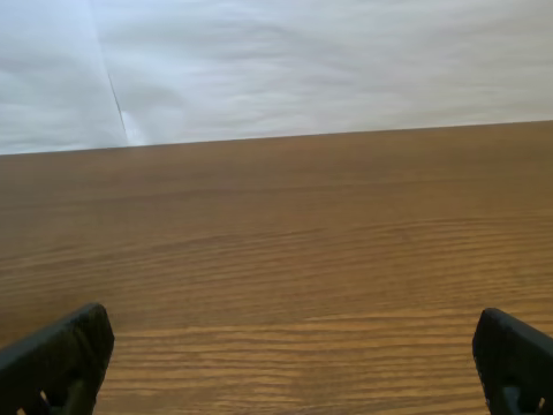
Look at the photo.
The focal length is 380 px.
Prompt: Tell which is farther away: the white wall at (326, 69) or point (123, 293). Reply in plain English.
Response: The white wall at (326, 69), I'd say.

Prompt: How far into the scene is point (441, 318), counting from the camera in cm? Reply in plain English.
Response: The camera is 30.0 centimetres from point (441, 318).

Prompt: Straight-line distance, point (184, 128) to the white wall at (326, 69) in cm? Reply in plain English.
Response: My estimate is 24.6 centimetres.

